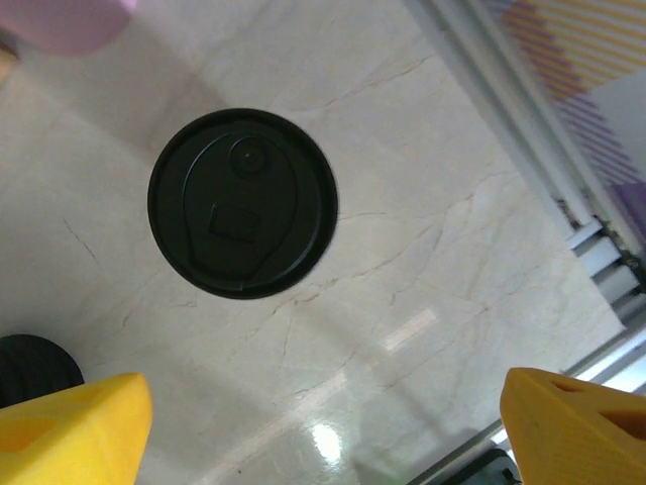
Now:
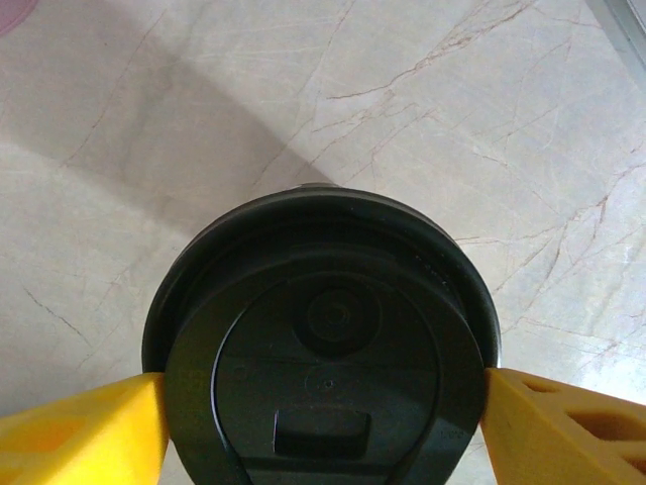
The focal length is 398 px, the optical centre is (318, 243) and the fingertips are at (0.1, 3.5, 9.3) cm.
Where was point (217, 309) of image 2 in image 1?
[191, 145]
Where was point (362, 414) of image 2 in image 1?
[256, 216]
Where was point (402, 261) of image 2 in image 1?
[289, 140]
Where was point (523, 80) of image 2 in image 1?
[413, 111]
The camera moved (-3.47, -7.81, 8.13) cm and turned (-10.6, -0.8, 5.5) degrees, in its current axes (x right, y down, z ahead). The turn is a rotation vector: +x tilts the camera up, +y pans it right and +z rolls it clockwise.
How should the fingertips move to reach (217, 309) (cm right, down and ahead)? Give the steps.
In image 1: (191, 145)
Lens distortion: small
Without the rotation = (191, 145) rotated by (10.6, 0.8, -5.5) degrees = (176, 77)
Shift in y = 77 − 309 = -232 px
Pixels from centre = 77 − 243 = -166 px
Depth = (focal length × move down − pixels from centre × move ahead) ÷ shift = (398 × (-7.81) − (-166) × 8.13) ÷ (-232) = (-3108.38 − (-1349.58)) ÷ (-232) = -1758.8 ÷ (-232) = 7.6 cm
Right of the camera = (x − centre x) × depth ÷ focal length = (217 − 318) × 7.6 ÷ 398 = -1.9 cm
Down from the camera = (y − centre y) × depth ÷ focal length = (309 − 243) × 7.6 ÷ 398 = 1.3 cm
Offset = (right, down, depth) − fingertips = (-1.9, 1.3, 7.6) − (0.1, 3.5, 9.3) = (-2.0, -2.2, -1.7) cm
Between the fingers? no
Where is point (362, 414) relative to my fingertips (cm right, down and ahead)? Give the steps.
In image 1: (256, 216)
Lens distortion: small
Without the rotation = (256, 216) rotated by (10.6, 0.8, -5.5) degrees = (254, 147)
Shift in y = 147 − 414 = -267 px
Pixels from centre = 147 − 243 = -96 px
Depth = (focal length × move down − pixels from centre × move ahead) ÷ shift = (398 × (-7.81) − (-96) × 8.13) ÷ (-267) = (-3108.38 − (-780.48)) ÷ (-267) = -2327.9 ÷ (-267) = 8.7 cm
Right of the camera = (x − centre x) × depth ÷ focal length = (362 − 318) × 8.7 ÷ 398 = 1.0 cm
Down from the camera = (y − centre y) × depth ÷ focal length = (414 − 243) × 8.7 ÷ 398 = 3.7 cm
Offset = (right, down, depth) − fingertips = (1.0, 3.7, 8.7) − (0.1, 3.5, 9.3) = (0.9, 0.2, -0.6) cm
Between the fingers? yes
